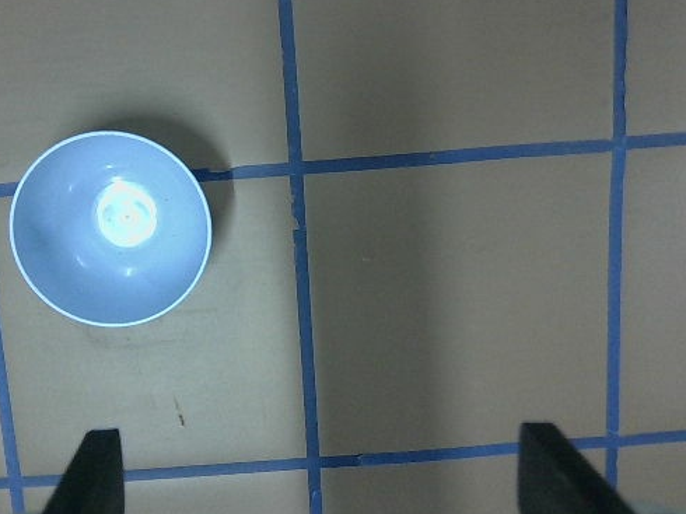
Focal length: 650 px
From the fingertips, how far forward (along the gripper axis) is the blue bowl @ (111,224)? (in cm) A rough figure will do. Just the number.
34

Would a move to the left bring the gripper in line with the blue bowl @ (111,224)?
yes

